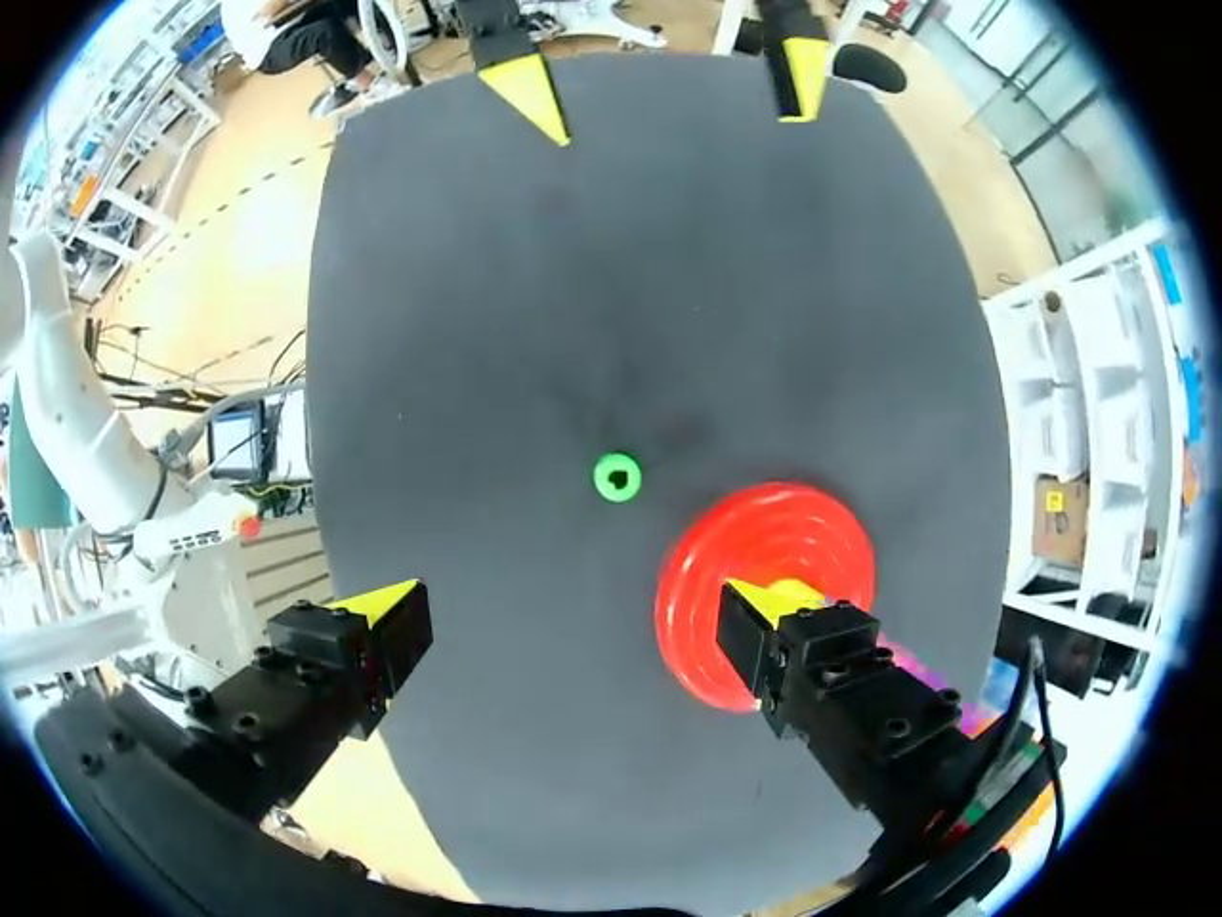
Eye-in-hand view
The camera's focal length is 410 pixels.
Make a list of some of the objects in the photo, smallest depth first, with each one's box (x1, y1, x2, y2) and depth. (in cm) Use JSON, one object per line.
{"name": "green ring", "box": [592, 453, 643, 502], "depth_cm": 21.6}
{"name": "red plate", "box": [655, 481, 874, 713], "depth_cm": 23.7}

